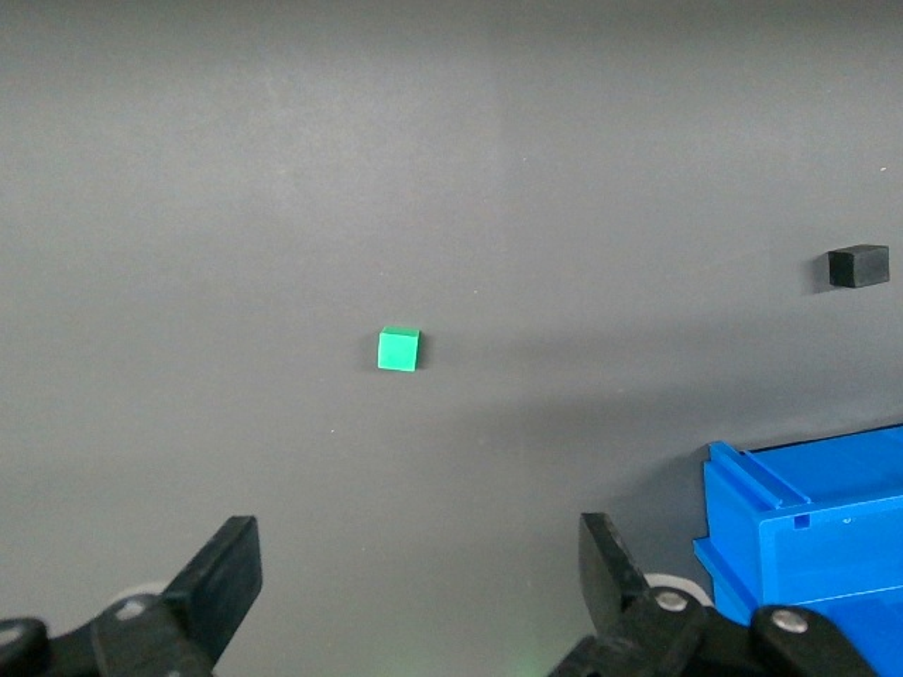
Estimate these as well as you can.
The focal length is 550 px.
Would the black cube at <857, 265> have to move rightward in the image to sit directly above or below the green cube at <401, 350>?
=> No.
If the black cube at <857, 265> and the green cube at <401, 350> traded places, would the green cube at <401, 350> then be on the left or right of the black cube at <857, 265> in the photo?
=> Right.
